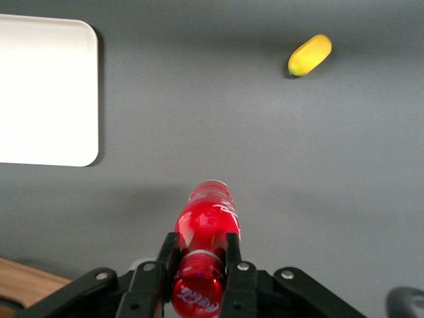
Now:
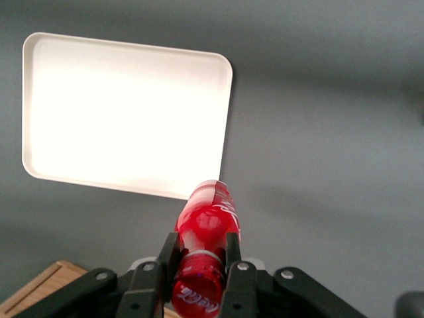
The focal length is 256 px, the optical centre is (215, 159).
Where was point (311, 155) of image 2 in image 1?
[184, 112]
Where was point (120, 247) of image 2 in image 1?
[11, 221]
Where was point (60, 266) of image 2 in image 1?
out of view
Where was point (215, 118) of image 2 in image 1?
[88, 84]
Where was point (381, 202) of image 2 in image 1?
[257, 152]
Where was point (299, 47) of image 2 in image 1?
[159, 10]
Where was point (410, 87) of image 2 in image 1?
[266, 41]
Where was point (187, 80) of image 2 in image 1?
[56, 48]
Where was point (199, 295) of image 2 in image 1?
moved
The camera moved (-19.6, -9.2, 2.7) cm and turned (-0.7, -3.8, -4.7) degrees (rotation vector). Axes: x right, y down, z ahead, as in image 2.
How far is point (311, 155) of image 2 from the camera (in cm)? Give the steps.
Match in image 1: (184, 112)
Lens distortion: small
With the camera's turn undone = (184, 112) rotated by (0.7, 3.8, 4.7) degrees = (205, 107)
Shift in x = 205 − 311 = -106 px
Pixels from centre = 205 − 215 = -10 px
Depth = (focal length × move right − pixels from centre × move ahead) / shift = (256 × (-19.6) − (-10) × 2.7) / (-106) = (-5017.6 − (-27)) / (-106) = -4990.6 / (-106) = 47.1 cm
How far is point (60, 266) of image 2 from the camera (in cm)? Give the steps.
Match in image 1: out of view, so can't triangulate
Depth by eye ≈ 50.6 cm
